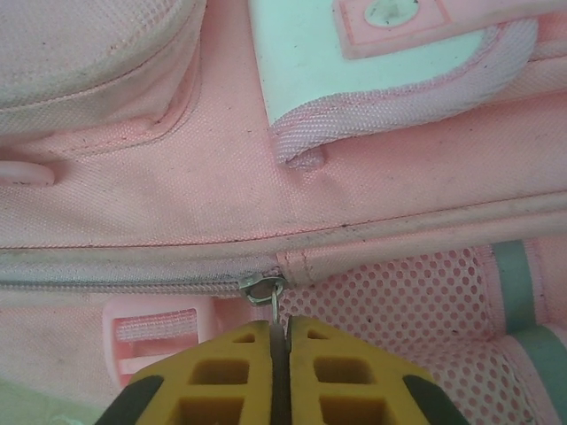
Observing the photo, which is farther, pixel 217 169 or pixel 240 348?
pixel 217 169

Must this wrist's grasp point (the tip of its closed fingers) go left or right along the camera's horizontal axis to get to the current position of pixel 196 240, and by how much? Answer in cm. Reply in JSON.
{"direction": "left", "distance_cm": 2.5}

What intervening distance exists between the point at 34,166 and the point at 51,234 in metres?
0.020

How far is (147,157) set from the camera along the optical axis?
0.335 feet

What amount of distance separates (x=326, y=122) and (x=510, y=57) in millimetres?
45

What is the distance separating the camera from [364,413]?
60mm

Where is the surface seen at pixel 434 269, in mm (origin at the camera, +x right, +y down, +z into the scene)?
(46, 18, 104)

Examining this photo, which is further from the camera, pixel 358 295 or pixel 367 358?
pixel 358 295

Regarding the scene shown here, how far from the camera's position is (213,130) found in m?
0.102

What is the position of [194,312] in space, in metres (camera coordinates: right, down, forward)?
(-0.025, 0.030, 0.100)

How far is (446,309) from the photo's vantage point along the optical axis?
104 millimetres

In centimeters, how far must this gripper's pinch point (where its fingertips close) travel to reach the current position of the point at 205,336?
2.3

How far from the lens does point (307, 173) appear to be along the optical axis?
0.097 meters

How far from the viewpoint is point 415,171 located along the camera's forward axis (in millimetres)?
97

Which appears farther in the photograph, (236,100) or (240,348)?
(236,100)

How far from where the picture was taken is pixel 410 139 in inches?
3.79

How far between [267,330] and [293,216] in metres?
0.031

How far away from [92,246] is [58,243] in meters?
0.011

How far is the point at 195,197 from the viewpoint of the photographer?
100mm

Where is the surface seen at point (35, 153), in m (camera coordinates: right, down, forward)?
(-0.073, -0.017, 0.103)

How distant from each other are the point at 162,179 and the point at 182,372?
5.6cm

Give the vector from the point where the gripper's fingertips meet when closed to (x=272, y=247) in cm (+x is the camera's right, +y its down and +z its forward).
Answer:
(-0.3, -2.4, 0.4)

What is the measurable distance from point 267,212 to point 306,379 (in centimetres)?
4.7

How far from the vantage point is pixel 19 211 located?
10.5 cm
